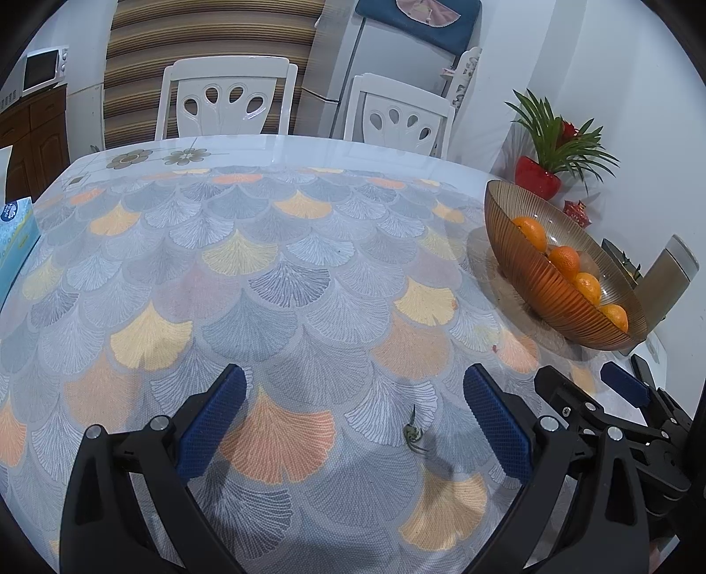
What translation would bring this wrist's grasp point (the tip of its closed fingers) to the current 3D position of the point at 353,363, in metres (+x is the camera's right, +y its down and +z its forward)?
(0.000, 0.007, 0.024)

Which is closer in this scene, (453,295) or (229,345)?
(229,345)

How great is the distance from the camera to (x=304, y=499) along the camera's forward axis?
3.74 inches

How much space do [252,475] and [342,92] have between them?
1.186 m

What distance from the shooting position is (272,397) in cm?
12.7

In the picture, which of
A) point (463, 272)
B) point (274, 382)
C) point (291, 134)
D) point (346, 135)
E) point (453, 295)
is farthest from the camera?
point (291, 134)

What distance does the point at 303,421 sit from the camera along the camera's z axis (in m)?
0.123

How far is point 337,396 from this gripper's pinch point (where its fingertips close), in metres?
0.023

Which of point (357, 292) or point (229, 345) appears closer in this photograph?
point (229, 345)

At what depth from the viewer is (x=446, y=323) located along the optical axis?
197 mm

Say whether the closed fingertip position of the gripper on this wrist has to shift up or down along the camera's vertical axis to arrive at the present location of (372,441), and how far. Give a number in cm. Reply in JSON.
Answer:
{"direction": "down", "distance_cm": 4.1}

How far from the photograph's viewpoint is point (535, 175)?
1.956ft

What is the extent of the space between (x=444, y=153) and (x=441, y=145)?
0.105 ft

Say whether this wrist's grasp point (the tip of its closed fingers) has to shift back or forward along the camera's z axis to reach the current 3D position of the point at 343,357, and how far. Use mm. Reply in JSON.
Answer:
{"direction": "forward", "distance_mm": 25}

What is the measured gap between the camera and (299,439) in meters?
0.116

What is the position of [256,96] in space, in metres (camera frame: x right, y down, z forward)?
(-0.252, -0.508, 0.544)

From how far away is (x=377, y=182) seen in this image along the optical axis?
33.8 centimetres

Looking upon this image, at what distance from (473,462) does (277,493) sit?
0.107 m

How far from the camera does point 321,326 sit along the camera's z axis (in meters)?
0.166

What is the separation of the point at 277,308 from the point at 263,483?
0.104 m

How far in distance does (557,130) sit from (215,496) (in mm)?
906

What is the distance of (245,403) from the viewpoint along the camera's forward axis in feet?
0.396

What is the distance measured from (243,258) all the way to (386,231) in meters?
0.141

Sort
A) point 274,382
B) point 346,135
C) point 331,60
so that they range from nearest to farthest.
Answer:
point 274,382 → point 346,135 → point 331,60

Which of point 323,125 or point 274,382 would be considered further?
point 323,125

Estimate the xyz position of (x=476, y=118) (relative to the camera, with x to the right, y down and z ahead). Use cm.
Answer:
(41.4, -58.2, 71.4)

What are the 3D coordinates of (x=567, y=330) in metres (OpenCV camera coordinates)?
(0.188, 0.034, 0.183)
